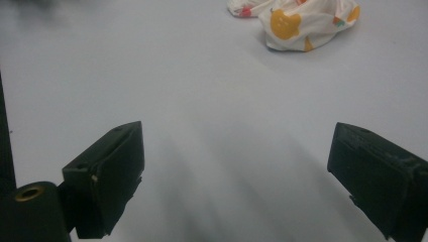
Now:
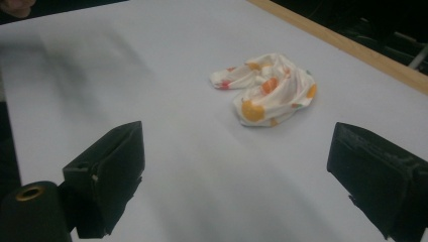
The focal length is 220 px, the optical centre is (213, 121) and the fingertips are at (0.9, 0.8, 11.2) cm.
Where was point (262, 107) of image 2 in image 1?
[298, 14]
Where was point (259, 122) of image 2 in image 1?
[293, 41]
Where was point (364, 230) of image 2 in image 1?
out of view
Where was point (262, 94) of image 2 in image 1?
[297, 2]
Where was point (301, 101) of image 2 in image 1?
[343, 20]
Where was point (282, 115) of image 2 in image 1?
[319, 35]
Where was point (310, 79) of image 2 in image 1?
[351, 1]
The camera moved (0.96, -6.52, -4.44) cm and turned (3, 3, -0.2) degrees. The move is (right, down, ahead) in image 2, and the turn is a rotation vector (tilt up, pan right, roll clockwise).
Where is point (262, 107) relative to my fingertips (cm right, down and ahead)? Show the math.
Same point in image 1: (298, 14)
Lens distortion: small
With the camera's turn undone = (298, 14) rotated by (-3, -3, 0.2) degrees = (284, 30)
Shift in y = 30 - 107 = -77 px
Pixels from centre = 30 - 121 = -91 px
Depth = (focal length * move down - pixels from centre * move ahead) / shift = (220 * (-6.52) - (-91) * (-4.44)) / (-77) = (-1434.4 - 404.04) / (-77) = -1838.44 / (-77) = 23.9 cm
Right of the camera = (x - centre x) * depth / focal length = (262 - 213) * 23.9 / 220 = 5.3 cm
Down from the camera = (y - centre y) * depth / focal length = (107 - 121) * 23.9 / 220 = -1.5 cm
Offset = (right, down, depth) - fingertips = (5.3, -1.5, 23.9) - (0.9, 0.8, 11.2) = (4.4, -2.3, 12.7) cm
Between the fingers? no
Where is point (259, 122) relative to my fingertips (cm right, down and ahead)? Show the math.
Same point in image 1: (293, 41)
Lens distortion: small
With the camera's turn undone = (293, 41) rotated by (-3, -3, 0.2) degrees = (279, 55)
Shift in y = 55 - 122 = -67 px
Pixels from centre = 55 - 121 = -66 px
Depth = (focal length * move down - pixels from centre * move ahead) / shift = (220 * (-6.52) - (-66) * (-4.44)) / (-67) = (-1434.4 - 293.04) / (-67) = -1727.44 / (-67) = 25.8 cm
Right of the camera = (x - centre x) * depth / focal length = (259 - 213) * 25.8 / 220 = 5.4 cm
Down from the camera = (y - centre y) * depth / focal length = (122 - 121) * 25.8 / 220 = 0.1 cm
Offset = (right, down, depth) - fingertips = (5.4, 0.1, 25.8) - (0.9, 0.8, 11.2) = (4.5, -0.7, 14.6) cm
Between the fingers? no
